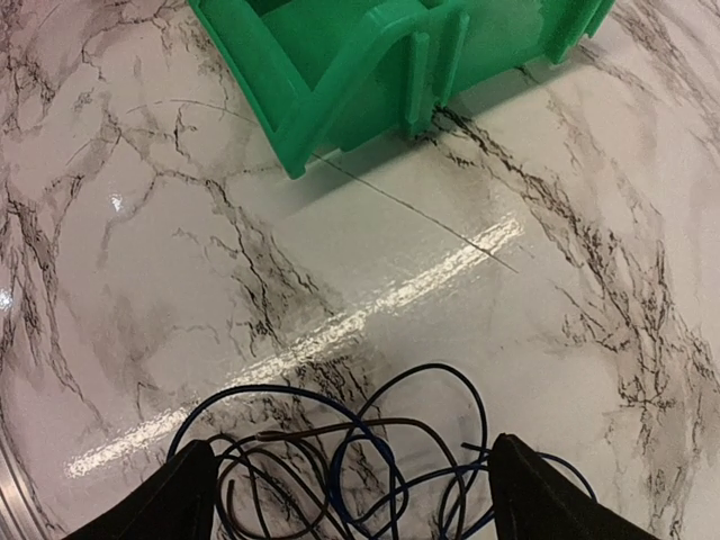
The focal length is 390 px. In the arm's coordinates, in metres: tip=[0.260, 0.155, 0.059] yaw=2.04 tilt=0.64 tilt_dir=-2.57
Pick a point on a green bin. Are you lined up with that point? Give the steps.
Green bin: at (333, 73)
Spot straight below the gripper: (363, 423)
Error right in the picture ≈ -0.004 m
Error up in the picture ≈ 0.105 m
Picture right, in the arm's axes = (cos(yaw), sin(yaw)) = (cos(2.04), sin(2.04)) = (-0.452, 0.892)
Picture up, in the arm's axes = (-sin(yaw), cos(yaw)) = (-0.892, -0.452)
Move = error right × picture right + error up × picture up = -0.004 × (-0.452, 0.892) + 0.105 × (-0.892, -0.452) = (-0.092, -0.051) m
Target = tip + move = (0.260, 0.155) + (-0.092, -0.051) = (0.168, 0.104) m
Length of the move = √((-0.092)² + (-0.051)²) = 0.105 m
Lined up (within 0.02 m)? 0.105 ≥ 0.02, so no
